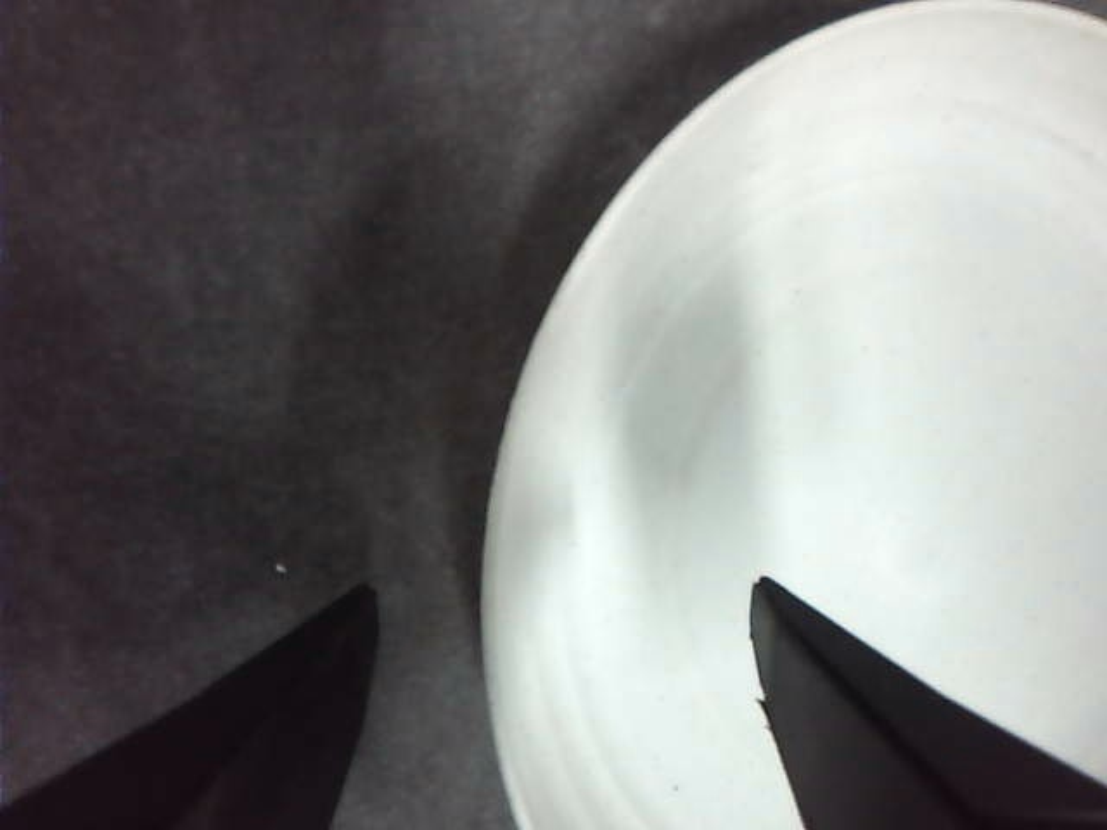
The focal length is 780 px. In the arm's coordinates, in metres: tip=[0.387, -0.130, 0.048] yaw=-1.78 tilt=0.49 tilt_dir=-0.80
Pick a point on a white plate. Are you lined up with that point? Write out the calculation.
White plate: at (817, 363)
Going straight down, the gripper lands at: (558, 595)
Offset right in the picture ≈ 0.057 m
Offset up in the picture ≈ 0.041 m
Picture right, in the arm's axes = (cos(yaw), sin(yaw)) = (cos(-1.78), sin(-1.78)) = (-0.208, -0.978)
Picture up, in the arm's axes = (-sin(yaw), cos(yaw)) = (0.978, -0.208)
Move = offset right × picture right + offset up × picture up = 0.057 × (-0.208, -0.978) + 0.041 × (0.978, -0.208) = (0.028, -0.064) m
Target = tip + move = (0.387, -0.130) + (0.028, -0.064) = (0.415, -0.194) m
Length of the move = √(0.028² + (-0.064)²) = 0.070 m
Lined up (within 0.02 m)? 0.070 ≥ 0.02, so no
